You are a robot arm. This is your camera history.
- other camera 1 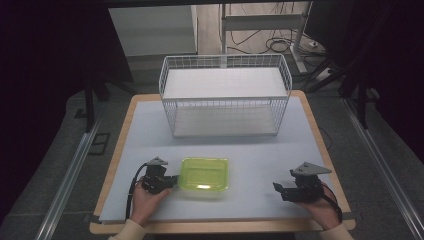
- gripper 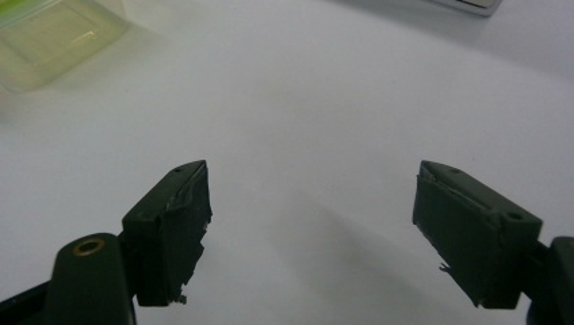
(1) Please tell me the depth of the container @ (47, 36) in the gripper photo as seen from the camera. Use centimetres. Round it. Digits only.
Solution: 20
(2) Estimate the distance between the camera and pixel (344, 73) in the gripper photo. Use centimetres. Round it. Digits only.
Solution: 18
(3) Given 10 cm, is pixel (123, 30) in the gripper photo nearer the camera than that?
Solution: No
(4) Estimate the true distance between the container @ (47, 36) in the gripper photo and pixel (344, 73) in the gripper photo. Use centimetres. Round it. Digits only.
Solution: 20
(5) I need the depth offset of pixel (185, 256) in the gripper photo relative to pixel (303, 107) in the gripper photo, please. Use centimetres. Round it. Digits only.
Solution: -9
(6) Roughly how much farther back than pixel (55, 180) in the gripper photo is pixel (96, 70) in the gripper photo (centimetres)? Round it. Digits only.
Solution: 4
